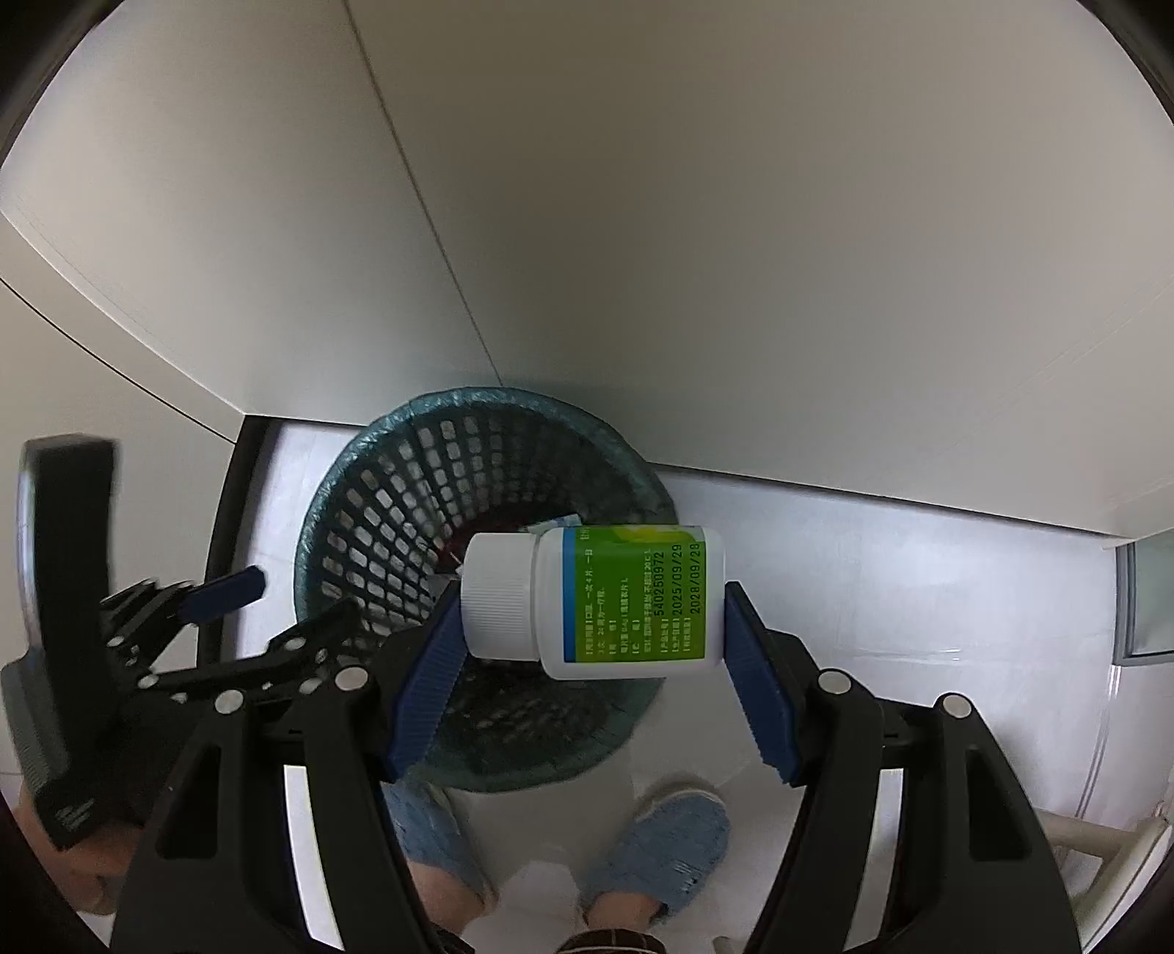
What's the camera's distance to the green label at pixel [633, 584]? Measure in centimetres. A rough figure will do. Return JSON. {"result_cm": 10}
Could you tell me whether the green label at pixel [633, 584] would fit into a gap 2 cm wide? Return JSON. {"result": false}
